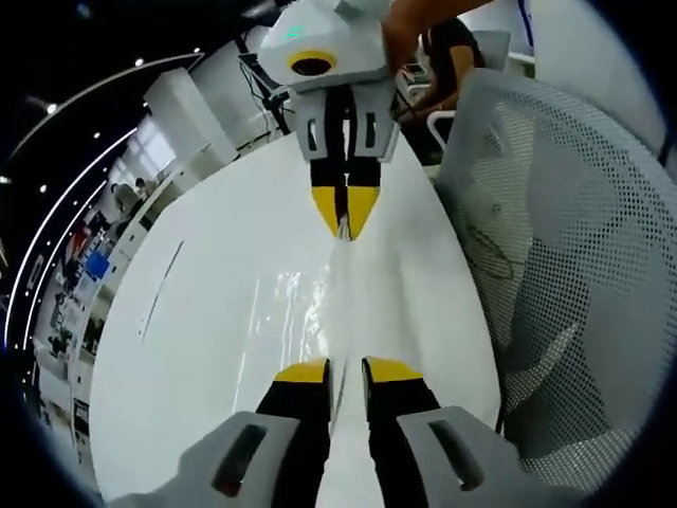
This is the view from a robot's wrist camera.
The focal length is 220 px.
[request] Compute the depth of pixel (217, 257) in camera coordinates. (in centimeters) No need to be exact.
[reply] 36 cm
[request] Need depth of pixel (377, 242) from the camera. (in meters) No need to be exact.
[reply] 0.25 m
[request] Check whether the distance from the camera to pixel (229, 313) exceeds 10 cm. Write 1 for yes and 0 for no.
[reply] 1
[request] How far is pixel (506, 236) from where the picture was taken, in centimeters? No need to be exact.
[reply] 17 cm
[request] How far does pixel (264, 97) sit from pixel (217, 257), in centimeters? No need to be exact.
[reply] 76 cm
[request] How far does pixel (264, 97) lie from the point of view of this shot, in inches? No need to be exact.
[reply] 28 in
